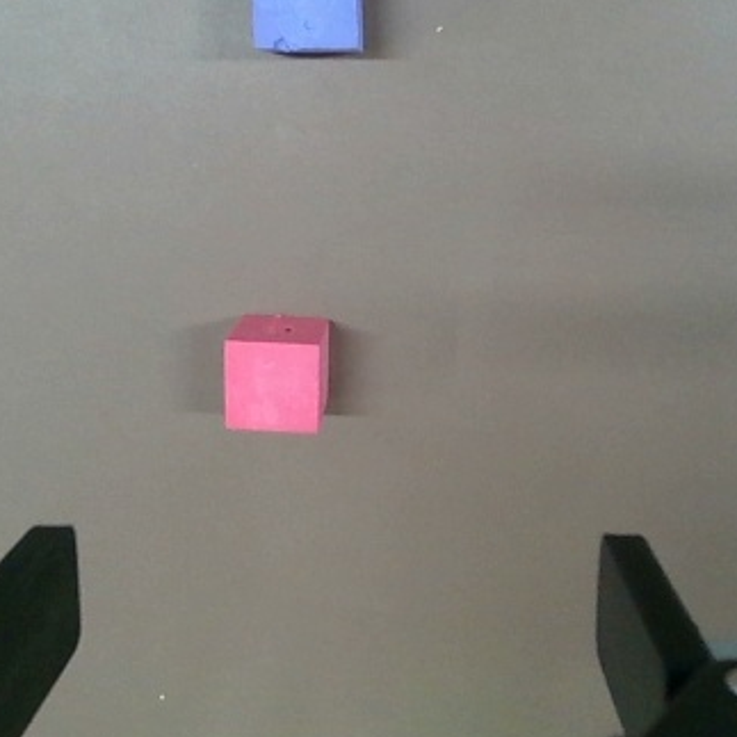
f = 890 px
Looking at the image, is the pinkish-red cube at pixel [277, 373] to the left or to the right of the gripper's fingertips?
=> left
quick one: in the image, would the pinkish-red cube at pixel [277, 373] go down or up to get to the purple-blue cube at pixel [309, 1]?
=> up
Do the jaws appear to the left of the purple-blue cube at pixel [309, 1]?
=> no
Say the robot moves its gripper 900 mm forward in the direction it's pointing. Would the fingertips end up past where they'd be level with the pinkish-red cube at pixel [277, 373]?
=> yes
